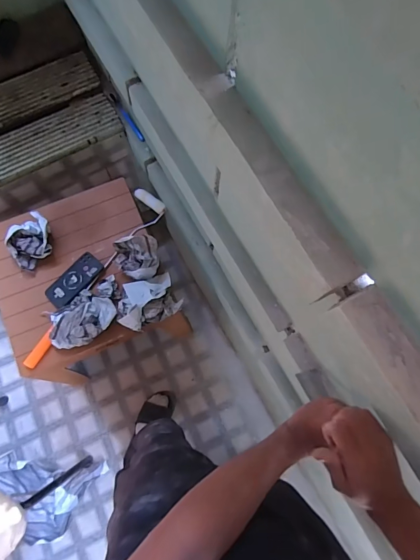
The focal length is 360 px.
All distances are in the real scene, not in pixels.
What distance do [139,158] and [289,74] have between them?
84.8cm

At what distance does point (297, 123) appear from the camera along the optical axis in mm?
362

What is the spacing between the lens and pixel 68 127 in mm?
1067

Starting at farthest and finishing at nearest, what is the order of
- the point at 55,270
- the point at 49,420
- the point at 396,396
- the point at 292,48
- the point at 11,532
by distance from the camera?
the point at 49,420, the point at 55,270, the point at 11,532, the point at 396,396, the point at 292,48

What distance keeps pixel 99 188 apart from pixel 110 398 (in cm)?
79.8

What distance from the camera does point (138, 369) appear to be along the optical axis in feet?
4.756

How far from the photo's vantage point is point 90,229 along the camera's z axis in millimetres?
1090

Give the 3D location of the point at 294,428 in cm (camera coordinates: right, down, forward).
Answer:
(12.5, 21.9, 53.8)

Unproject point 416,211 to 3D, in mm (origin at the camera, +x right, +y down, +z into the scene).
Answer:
(159, -53, 281)

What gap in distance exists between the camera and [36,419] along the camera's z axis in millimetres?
1393

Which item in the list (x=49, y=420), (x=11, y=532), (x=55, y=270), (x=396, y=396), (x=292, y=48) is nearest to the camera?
(x=292, y=48)

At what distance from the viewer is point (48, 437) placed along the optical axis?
53.97 inches

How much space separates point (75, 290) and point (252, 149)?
0.777 metres

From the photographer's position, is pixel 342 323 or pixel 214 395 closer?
pixel 342 323

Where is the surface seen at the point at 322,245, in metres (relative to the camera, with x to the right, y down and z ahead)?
(0.119, -0.037, 0.386)

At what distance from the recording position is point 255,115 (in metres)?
0.421

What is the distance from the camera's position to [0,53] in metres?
1.069

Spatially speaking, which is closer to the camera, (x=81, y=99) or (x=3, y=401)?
(x=81, y=99)

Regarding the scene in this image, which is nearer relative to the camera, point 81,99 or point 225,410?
point 81,99

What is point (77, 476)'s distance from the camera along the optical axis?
4.300 feet

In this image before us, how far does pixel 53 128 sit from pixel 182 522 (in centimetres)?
107.4

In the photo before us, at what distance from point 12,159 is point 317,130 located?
38.56 inches

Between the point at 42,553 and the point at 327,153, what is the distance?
154.3 cm
